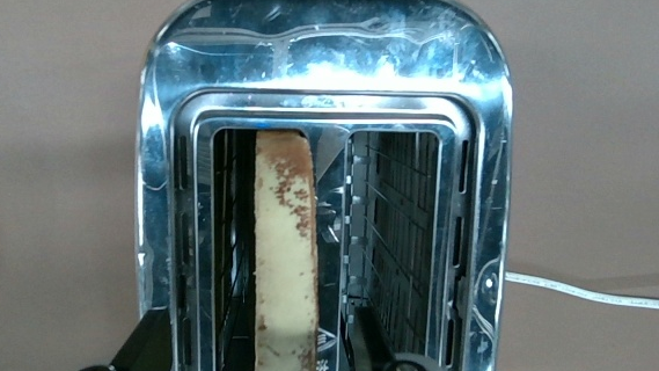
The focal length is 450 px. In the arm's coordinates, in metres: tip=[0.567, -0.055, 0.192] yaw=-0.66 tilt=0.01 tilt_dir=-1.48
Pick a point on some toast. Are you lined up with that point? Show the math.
Toast: pixel (287, 266)
Where the gripper would land: (261, 326)
Offset right in the picture ≈ 0.010 m
Offset up in the picture ≈ 0.032 m
Picture right, in the arm's axes = (cos(yaw), sin(yaw)) = (cos(-0.66), sin(-0.66)) = (0.790, -0.613)
Picture up, in the arm's axes = (-sin(yaw), cos(yaw)) = (0.613, 0.790)
Move = offset right × picture right + offset up × picture up = 0.010 × (0.790, -0.613) + 0.032 × (0.613, 0.790) = (0.028, 0.019) m
Goal = tip + move = (0.567, -0.055) + (0.028, 0.019) = (0.595, -0.036) m
Length of the move = √(0.028² + 0.019²) = 0.034 m
Lined up (within 0.02 m)? 0.034 ≥ 0.02, so no
